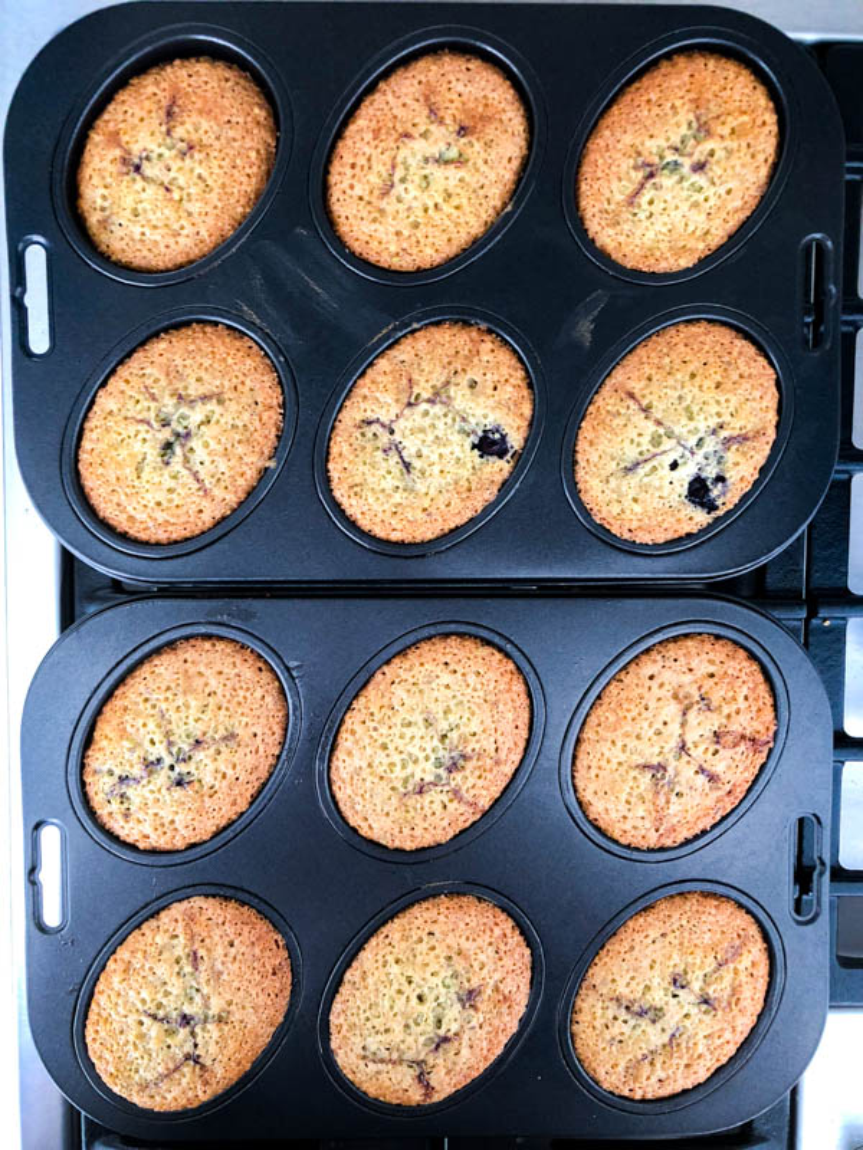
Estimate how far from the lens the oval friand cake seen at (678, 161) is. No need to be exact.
It's about 40 cm away.
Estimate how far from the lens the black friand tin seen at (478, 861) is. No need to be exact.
It's about 41 cm away.
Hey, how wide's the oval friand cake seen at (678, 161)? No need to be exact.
It measures about 6 cm.
